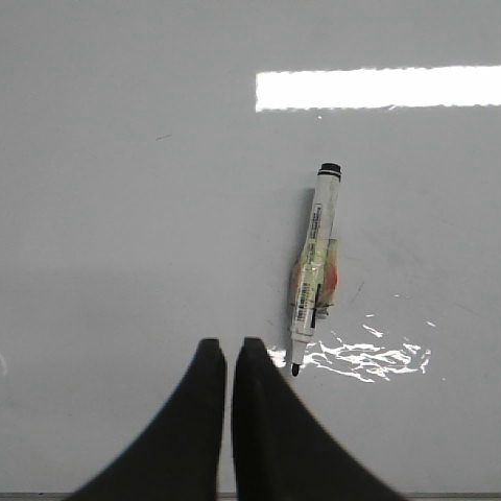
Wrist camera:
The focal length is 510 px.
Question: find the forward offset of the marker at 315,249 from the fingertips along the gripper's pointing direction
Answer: 20.1 cm

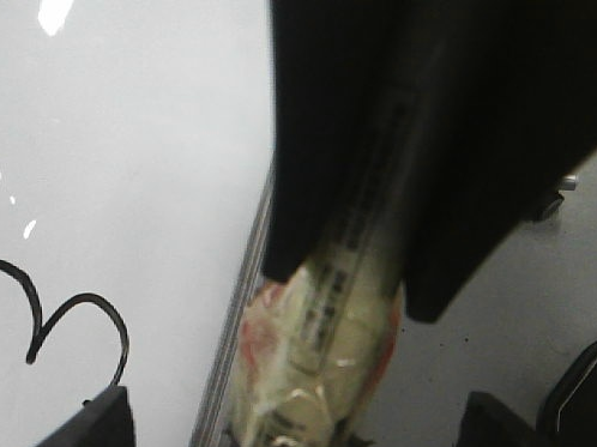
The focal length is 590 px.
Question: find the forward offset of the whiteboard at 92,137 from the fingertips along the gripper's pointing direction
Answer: 14.4 cm

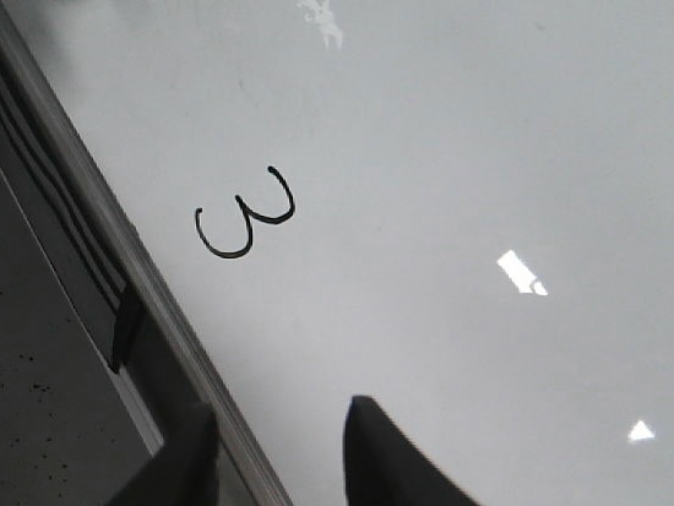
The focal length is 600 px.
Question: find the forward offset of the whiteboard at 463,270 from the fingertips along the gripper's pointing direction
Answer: 17.5 cm

